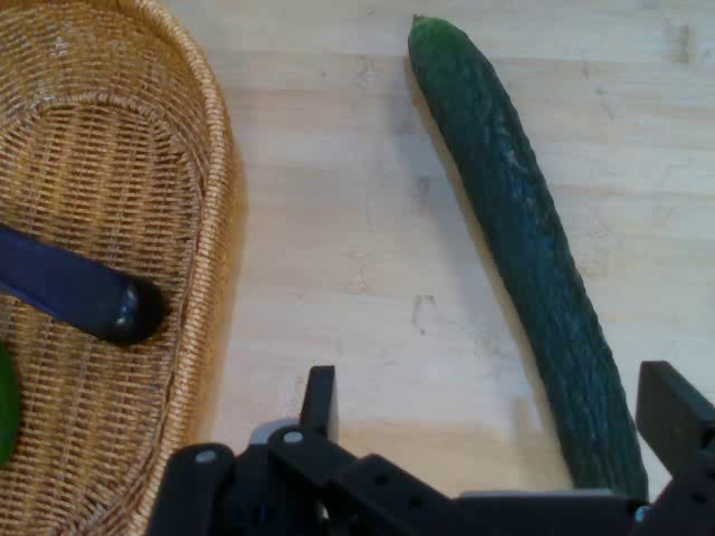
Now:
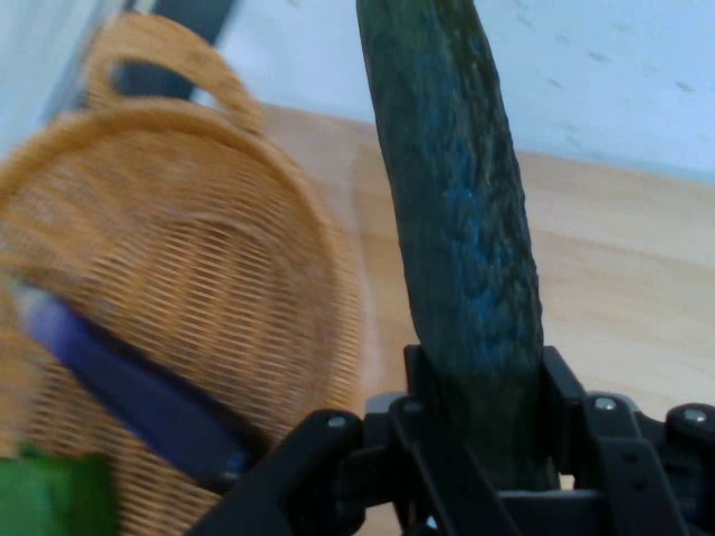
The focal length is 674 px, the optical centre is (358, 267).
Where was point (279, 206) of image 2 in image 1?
[149, 67]
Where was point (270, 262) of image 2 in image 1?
[150, 130]
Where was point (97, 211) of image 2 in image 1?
out of view
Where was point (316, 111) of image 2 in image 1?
out of view
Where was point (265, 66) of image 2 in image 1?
out of view
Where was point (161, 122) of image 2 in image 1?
out of view
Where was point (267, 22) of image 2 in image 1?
out of view
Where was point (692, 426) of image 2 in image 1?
on the gripper
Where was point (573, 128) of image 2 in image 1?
out of view
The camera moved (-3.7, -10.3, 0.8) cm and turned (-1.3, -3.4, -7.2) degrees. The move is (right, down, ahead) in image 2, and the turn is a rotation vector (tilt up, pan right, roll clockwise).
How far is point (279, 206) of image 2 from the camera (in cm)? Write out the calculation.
In image 1: (149, 67)
Lens distortion: small
Corrected for the turn = (149, 67) rotated by (1.3, 3.4, 7.2) degrees = (218, 31)
Disparity in y = 31 - 206 = -175 px
Pixels from centre = 31 - 267 = -236 px
Depth = (focal length * move down - pixels from centre * move ahead) / disparity = (674 * (-10.3) - (-236) * 0.8) / (-175) = (-6942.2 - (-188.8)) / (-175) = -6753.4 / (-175) = 38.6 cm
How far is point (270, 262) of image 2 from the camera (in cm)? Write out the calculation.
In image 1: (150, 130)
Lens distortion: small
Corrected for the turn = (150, 130) rotated by (1.3, 3.4, 7.2) degrees = (211, 94)
Disparity in y = 94 - 262 = -168 px
Pixels from centre = 94 - 267 = -173 px
Depth = (focal length * move down - pixels from centre * move ahead) / disparity = (674 * (-10.3) - (-173) * 0.8) / (-168) = (-6942.2 - (-138.4)) / (-168) = -6803.8 / (-168) = 40.5 cm
